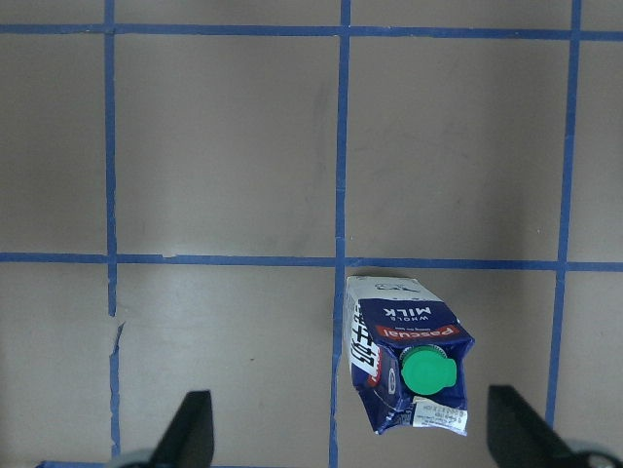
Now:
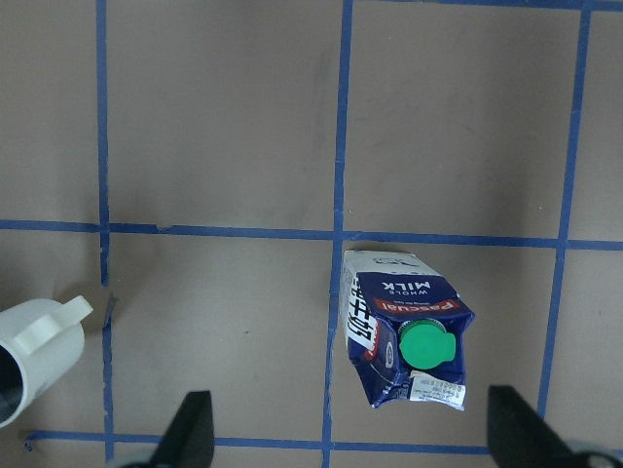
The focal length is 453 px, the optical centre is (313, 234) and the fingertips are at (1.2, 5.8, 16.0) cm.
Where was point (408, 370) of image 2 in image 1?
[410, 396]
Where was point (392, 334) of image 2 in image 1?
[394, 361]
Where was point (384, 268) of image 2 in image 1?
[386, 294]
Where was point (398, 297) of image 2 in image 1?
[399, 324]
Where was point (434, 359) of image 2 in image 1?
[436, 384]
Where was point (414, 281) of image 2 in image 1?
[415, 307]
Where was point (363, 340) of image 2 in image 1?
[366, 366]
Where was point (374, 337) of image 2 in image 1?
[377, 364]
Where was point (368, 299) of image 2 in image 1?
[369, 326]
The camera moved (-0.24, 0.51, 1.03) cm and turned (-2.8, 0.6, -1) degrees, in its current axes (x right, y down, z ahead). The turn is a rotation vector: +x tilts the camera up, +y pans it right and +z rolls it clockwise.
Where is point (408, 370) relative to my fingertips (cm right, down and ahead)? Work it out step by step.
In image 1: (410, 396)
Lens distortion: small
Without the rotation = (410, 396) rotated by (2.8, -0.6, 1) degrees = (401, 373)
Disparity in x = 401 - 408 = -7 px, too small to triangulate
Depth ≈ 29.7 cm
Right of the camera = (x - centre x) * depth / focal length = (408 - 313) * 29.7 / 453 = 6.2 cm
Down from the camera = (y - centre y) * depth / focal length = (370 - 234) * 29.7 / 453 = 8.9 cm
From the fingertips = (right, down, depth) - fingertips = (6.2, 8.9, 29.7) - (1.2, 5.8, 16.0) = (5.0, 3.1, 13.7) cm
Between the fingers? no
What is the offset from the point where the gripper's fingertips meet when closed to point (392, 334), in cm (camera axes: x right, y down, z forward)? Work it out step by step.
In image 1: (394, 361)
Lens distortion: small
Without the rotation = (394, 361) rotated by (2.8, -0.6, 1) degrees = (386, 339)
Disparity in x = 386 - 392 = -6 px, too small to triangulate
Depth ≈ 29.3 cm
Right of the camera = (x - centre x) * depth / focal length = (392 - 313) * 29.3 / 453 = 5.1 cm
Down from the camera = (y - centre y) * depth / focal length = (334 - 234) * 29.3 / 453 = 6.5 cm
From the fingertips = (right, down, depth) - fingertips = (5.1, 6.5, 29.3) - (1.2, 5.8, 16.0) = (3.9, 0.7, 13.3) cm
Between the fingers? no
